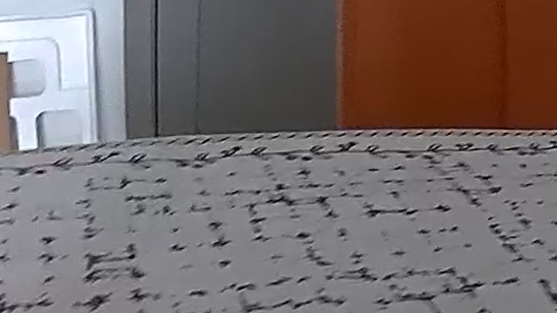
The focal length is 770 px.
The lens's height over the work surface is 8 inches.
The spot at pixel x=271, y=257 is 0 inches above the work surface.
